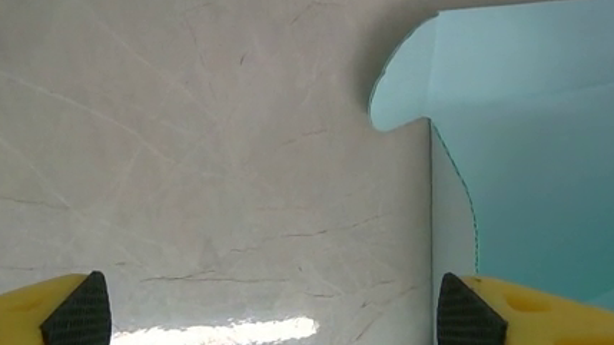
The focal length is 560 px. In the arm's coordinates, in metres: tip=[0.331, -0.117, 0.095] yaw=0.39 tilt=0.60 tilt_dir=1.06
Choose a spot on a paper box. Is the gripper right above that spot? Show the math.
Paper box: at (584, 172)
Spot straight below the gripper: (145, 193)
Offset right in the image ≈ 0.197 m
Offset up in the image ≈ -0.017 m (measured parallel to the ground, though from here the point appears above the landing spot)
Image right, in the arm's axes = (cos(yaw), sin(yaw)) = (cos(0.39), sin(0.39)) = (0.925, 0.380)
Image up, in the arm's axes = (-sin(yaw), cos(yaw)) = (-0.380, 0.925)
Move = offset right * image right + offset up * image up = 0.197 * (0.925, 0.380) + (-0.017) * (-0.380, 0.925) = (0.189, 0.059) m
Goal = tip + move = (0.331, -0.117) + (0.189, 0.059) = (0.520, -0.058) m
Length of the move = sqrt(0.189^2 + 0.059^2) = 0.198 m
Lined up (within 0.02 m)? 0.198 >= 0.02, so no
